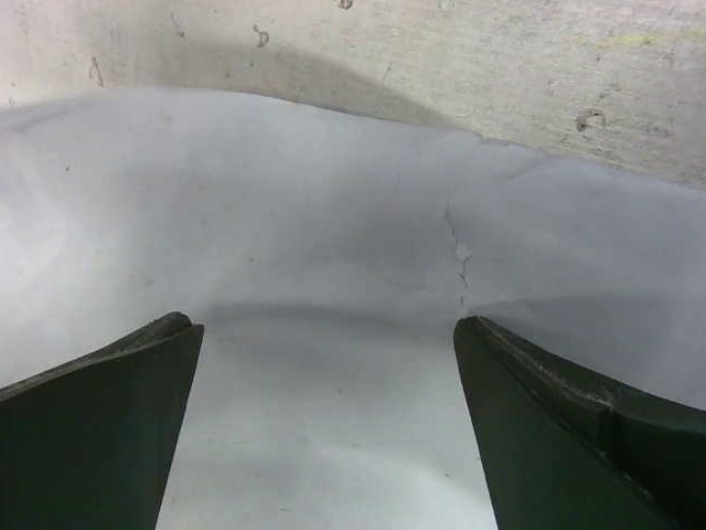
Say the depth of the spot at (467, 350). No need to be exact.
about 0.14 m
How far apart are the spot at (254, 237) and the small tear at pixel (457, 248) in real space, point to point? No need to be exact.
about 0.08 m
Order the spot at (646, 74) and the small tear at pixel (457, 248) by distance to the camera: which is closest?
the spot at (646, 74)
So how far is the spot at (269, 85) from the spot at (138, 405)? No need to be exact.
about 0.12 m
